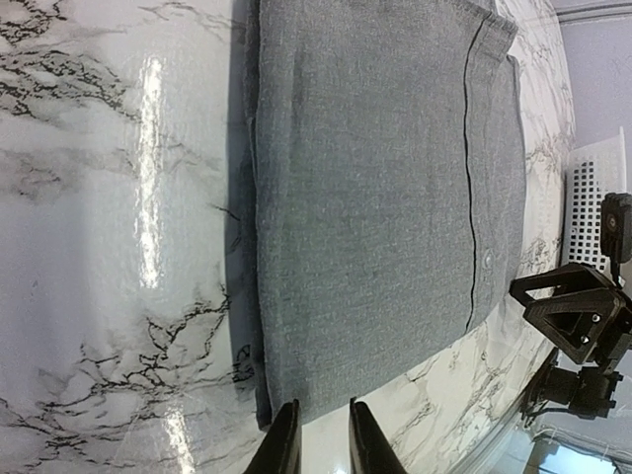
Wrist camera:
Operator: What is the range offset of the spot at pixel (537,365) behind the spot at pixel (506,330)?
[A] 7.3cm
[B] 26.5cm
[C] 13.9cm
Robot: [C]
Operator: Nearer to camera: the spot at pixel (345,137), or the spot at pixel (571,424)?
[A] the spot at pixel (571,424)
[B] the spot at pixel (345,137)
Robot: [B]
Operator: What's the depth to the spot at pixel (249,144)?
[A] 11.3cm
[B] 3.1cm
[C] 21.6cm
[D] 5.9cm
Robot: [A]
